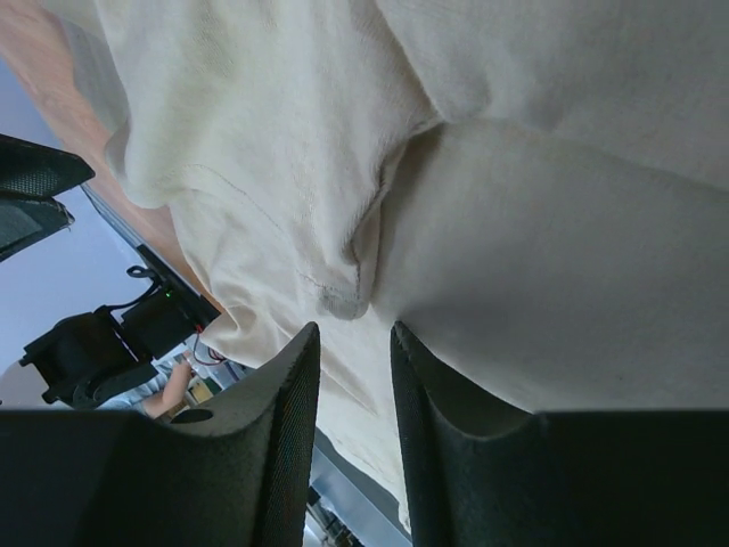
Operator: What depth would a depth sensor at the camera report for the point at 453,291?
1: 8.1 centimetres
2: 11.8 centimetres
3: 5.6 centimetres
4: 3.9 centimetres
Robot: 2
Operator: The point at 150,105 or the point at 563,109: which one is nearer the camera?
1: the point at 150,105
2: the point at 563,109
Robot: 2
Operator: Calculate the distance from the point at 628,133 to the point at 563,109.
Robot: 1.0 centimetres
Operator: Find the depth of the point at 313,290.
1: 3.5 centimetres
2: 7.0 centimetres
3: 14.2 centimetres
4: 1.7 centimetres
Robot: 3
Operator: I wonder if the point at 139,356 is further away from the camera than the point at 628,133.
1: Yes
2: No
Robot: 1
Operator: What's the range from the camera to the point at 82,347?
1: 41.4 centimetres
2: 24.1 centimetres
Robot: 1
